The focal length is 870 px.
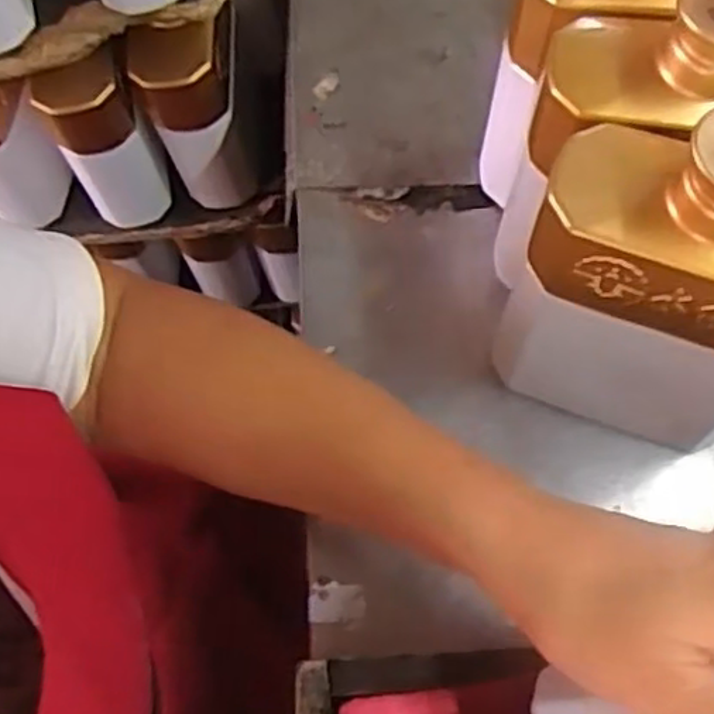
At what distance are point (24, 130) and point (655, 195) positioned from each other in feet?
1.383

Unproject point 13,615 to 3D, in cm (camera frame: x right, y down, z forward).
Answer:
(-12.6, 9.5, 32.4)

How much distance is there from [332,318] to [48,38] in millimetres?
225

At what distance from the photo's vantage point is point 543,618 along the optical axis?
0.255m

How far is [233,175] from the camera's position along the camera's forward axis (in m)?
0.644

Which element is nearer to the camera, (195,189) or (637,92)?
(637,92)

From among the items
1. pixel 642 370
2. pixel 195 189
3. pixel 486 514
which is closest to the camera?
pixel 486 514

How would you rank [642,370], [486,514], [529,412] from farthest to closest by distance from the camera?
[529,412], [642,370], [486,514]

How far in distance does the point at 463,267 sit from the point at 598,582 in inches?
8.59

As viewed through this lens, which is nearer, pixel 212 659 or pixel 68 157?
pixel 212 659

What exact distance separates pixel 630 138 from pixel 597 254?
0.049 meters

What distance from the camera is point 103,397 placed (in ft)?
1.146

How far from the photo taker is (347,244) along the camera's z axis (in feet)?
1.472

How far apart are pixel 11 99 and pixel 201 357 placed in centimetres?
32.1

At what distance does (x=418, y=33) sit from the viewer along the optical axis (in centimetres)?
50.2

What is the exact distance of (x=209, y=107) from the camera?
21.87 inches

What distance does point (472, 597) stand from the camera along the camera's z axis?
0.374m

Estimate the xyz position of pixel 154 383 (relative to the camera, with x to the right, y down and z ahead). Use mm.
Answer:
(-77, 10, 338)

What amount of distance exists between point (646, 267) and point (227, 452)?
0.166 meters

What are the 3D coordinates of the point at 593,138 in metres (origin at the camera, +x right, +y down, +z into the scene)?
(0.085, -0.078, 0.313)

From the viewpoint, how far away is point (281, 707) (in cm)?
46.2

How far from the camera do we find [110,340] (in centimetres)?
34.5
